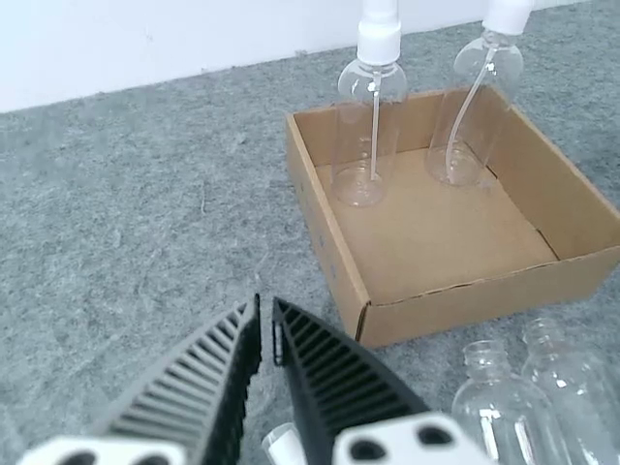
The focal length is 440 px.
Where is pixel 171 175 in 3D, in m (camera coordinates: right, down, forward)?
(-0.107, -0.046, 0.343)

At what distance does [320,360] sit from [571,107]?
407mm

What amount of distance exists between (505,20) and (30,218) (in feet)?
1.103

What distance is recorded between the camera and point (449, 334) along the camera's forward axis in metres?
0.254

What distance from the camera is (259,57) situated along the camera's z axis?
453 mm

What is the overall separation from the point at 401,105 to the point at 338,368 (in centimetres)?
20.9

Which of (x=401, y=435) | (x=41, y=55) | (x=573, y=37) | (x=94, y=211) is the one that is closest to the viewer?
(x=401, y=435)

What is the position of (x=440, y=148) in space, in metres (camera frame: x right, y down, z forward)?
(0.097, -0.063, 0.322)

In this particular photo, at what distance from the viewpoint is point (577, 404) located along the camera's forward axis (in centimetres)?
22.6

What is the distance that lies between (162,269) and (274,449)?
0.137 meters

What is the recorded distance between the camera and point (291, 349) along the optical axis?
107mm

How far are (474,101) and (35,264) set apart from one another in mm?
308

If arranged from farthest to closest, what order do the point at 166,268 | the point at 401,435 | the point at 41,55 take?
the point at 41,55, the point at 166,268, the point at 401,435

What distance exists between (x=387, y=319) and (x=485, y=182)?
0.170 metres

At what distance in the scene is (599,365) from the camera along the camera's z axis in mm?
240

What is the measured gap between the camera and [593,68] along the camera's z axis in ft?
1.450

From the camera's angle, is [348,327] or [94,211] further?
[94,211]

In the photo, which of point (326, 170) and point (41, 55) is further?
point (41, 55)

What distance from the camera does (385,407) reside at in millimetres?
86

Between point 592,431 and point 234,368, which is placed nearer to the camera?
point 234,368

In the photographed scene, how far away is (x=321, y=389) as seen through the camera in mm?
92

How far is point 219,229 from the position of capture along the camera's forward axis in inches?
12.09

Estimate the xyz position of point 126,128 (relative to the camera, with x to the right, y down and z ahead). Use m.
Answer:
(-0.158, -0.092, 0.382)
